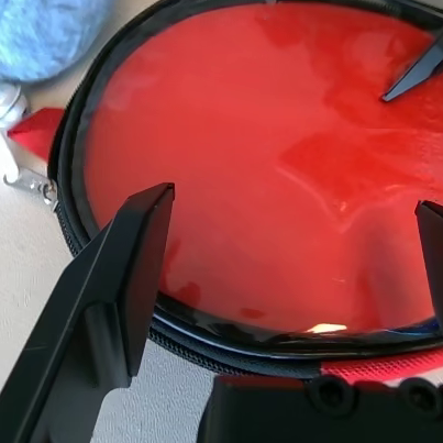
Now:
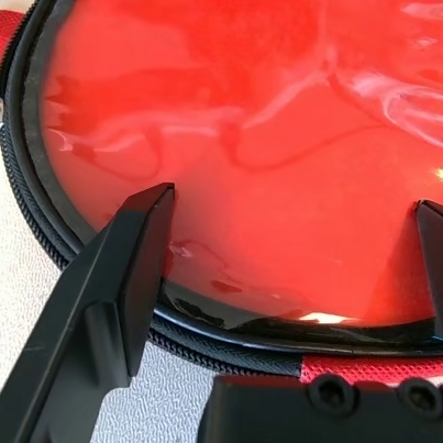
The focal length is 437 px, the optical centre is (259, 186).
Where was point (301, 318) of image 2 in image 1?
[308, 328]
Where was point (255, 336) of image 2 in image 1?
[272, 346]
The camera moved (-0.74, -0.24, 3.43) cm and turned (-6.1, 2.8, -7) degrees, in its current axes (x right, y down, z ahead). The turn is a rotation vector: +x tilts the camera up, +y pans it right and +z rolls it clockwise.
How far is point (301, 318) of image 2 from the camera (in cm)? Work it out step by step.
In image 1: (308, 328)
Lens distortion: small
Corrected for the turn = (308, 328) rotated by (6.1, -2.8, 7) degrees = (271, 281)
Parallax in y = 281 − 318 = -37 px
Pixels from centre = 281 − 186 = 95 px
Depth = (focal length × move down − pixels from centre × move ahead) / parallax = (437 × (-0.24) − 95 × 3.43) / (-37) = (-104.88 − 325.85) / (-37) = -430.73 / (-37) = 11.6 cm
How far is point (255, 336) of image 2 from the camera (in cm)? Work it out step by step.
In image 1: (272, 346)
Lens distortion: small
Corrected for the turn = (272, 346) rotated by (6.1, -2.8, 7) degrees = (234, 294)
Parallax in y = 294 − 336 = -42 px
Pixels from centre = 294 − 186 = 108 px
Depth = (focal length × move down − pixels from centre × move ahead) / parallax = (437 × (-0.24) − 108 × 3.43) / (-42) = (-104.88 − 370.44) / (-42) = -475.32 / (-42) = 11.3 cm
